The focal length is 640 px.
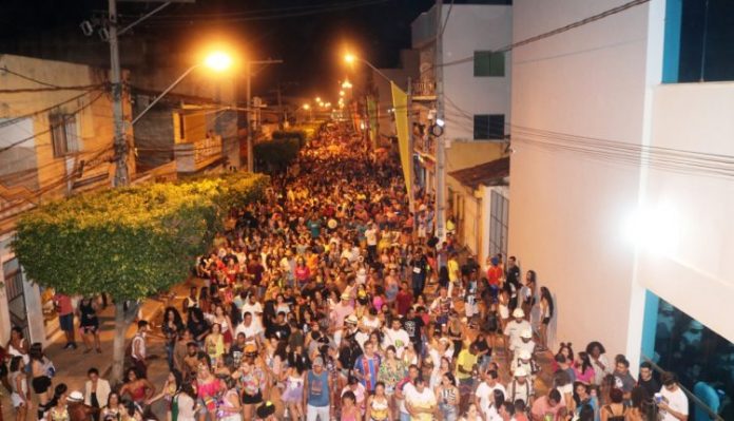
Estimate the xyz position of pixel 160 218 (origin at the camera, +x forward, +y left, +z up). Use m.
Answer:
(11.01, 3.55, -0.15)

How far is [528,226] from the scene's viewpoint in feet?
47.4

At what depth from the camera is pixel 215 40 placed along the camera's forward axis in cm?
4097

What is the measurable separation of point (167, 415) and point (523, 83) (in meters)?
10.2

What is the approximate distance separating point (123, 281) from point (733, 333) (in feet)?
29.4

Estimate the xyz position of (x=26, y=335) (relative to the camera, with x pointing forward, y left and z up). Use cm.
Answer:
(1366, 726, -266)

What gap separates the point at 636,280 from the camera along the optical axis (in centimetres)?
944

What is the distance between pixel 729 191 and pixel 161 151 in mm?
21729

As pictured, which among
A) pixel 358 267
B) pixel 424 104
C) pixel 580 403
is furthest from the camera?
pixel 424 104

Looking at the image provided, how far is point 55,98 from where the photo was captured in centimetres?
1633

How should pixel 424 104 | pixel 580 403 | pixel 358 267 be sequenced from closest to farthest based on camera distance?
1. pixel 580 403
2. pixel 358 267
3. pixel 424 104

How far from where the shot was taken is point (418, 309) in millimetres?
11398

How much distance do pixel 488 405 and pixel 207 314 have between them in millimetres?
6698

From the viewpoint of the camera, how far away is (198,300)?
14070 mm

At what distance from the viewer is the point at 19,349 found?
10.7 m

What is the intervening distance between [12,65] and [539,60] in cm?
1156

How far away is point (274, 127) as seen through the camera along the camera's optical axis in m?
63.0

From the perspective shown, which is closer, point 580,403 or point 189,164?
point 580,403

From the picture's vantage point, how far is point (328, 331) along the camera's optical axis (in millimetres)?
11562

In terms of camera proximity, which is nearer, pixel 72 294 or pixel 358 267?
pixel 72 294

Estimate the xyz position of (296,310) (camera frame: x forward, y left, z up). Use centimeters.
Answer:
(1226, 134, -192)

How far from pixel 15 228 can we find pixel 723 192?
1170cm

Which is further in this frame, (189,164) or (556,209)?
(189,164)
